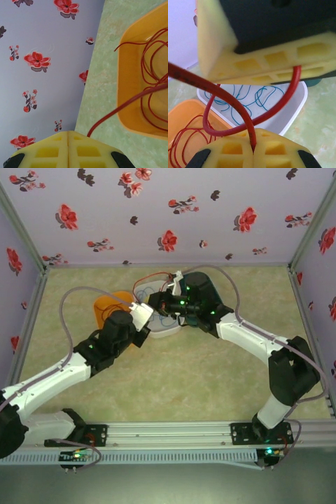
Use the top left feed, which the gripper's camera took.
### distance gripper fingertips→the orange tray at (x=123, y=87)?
About 0.276 m.

